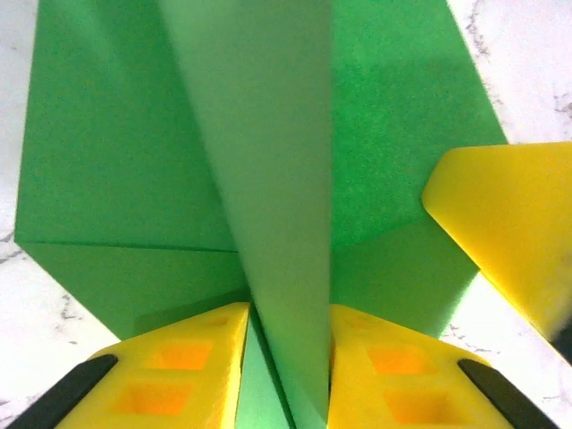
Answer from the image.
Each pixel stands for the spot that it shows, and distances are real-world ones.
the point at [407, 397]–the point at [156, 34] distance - 4 inches.
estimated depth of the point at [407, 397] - 2 inches.
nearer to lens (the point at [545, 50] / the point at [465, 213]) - The point at [465, 213].
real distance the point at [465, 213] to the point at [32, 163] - 4 inches.
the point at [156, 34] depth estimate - 3 inches.
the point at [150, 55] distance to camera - 3 inches.
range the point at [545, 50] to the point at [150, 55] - 6 inches.
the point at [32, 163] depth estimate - 3 inches.
